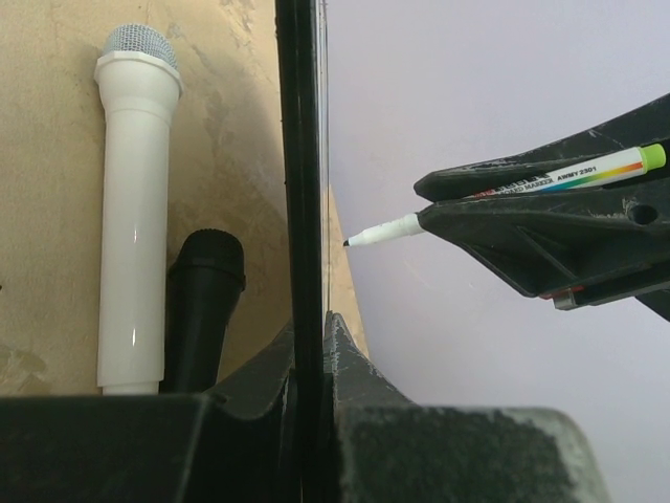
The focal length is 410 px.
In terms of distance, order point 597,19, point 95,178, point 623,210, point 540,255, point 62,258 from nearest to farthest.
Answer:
point 623,210
point 540,255
point 62,258
point 95,178
point 597,19

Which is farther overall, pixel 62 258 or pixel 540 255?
pixel 62 258

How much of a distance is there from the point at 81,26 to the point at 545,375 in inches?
25.84

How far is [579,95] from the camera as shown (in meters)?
0.568

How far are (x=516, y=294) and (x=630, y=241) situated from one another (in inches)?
18.66

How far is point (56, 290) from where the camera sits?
0.199 metres

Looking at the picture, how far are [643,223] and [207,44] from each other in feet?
1.279

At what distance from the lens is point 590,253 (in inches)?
6.78

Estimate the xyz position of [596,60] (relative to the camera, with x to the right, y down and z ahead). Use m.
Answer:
(0.353, -0.270, 0.560)

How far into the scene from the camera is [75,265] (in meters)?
0.212

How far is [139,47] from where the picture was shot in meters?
0.236

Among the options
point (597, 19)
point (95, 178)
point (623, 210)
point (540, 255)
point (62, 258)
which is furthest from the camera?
point (597, 19)

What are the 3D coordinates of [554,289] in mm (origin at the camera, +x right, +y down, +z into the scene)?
(99, 16, 188)

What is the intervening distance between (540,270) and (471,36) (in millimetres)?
555

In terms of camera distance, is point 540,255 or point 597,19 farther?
point 597,19

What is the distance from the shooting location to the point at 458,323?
634mm

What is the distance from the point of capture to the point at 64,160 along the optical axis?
21.9 centimetres

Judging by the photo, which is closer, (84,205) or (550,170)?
(550,170)

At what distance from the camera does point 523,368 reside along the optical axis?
1.977 feet

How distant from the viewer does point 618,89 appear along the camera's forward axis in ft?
1.809

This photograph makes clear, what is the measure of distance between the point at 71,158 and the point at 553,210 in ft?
0.799

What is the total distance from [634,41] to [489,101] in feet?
0.634

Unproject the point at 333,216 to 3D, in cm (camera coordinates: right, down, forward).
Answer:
(-1.3, -6.0, 64.2)
